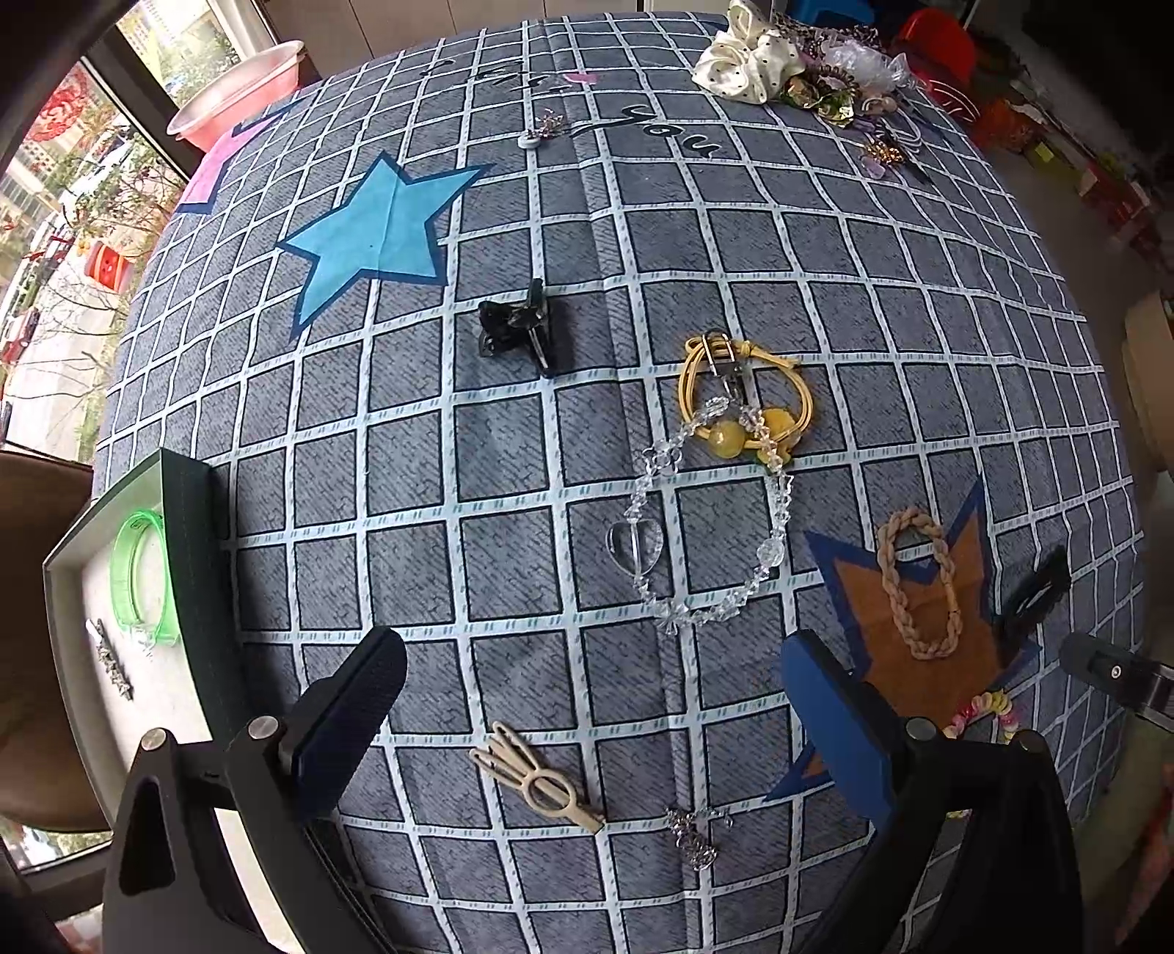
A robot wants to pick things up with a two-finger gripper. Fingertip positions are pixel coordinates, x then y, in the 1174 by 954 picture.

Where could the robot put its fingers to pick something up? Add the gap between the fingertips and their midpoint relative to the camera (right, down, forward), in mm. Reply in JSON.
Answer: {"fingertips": [[462, 344], [578, 324]], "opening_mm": 47, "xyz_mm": [-29, -66, 168]}

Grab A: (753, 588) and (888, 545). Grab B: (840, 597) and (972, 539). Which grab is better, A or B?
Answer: B

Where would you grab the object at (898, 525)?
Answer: [[864, 613], [964, 564]]

